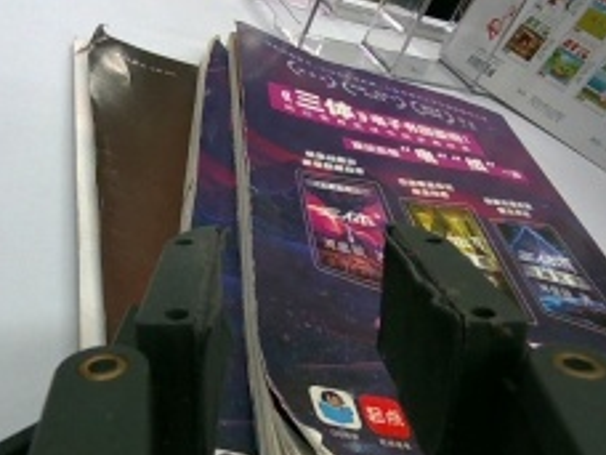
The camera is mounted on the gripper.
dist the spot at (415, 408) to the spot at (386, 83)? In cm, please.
29.0 centimeters
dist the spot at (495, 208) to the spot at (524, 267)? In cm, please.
4.1 centimeters
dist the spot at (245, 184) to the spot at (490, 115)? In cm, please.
22.2 centimeters
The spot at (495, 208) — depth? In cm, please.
28.2 centimeters
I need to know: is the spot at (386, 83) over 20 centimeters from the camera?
yep
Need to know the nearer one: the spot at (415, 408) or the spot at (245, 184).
the spot at (415, 408)
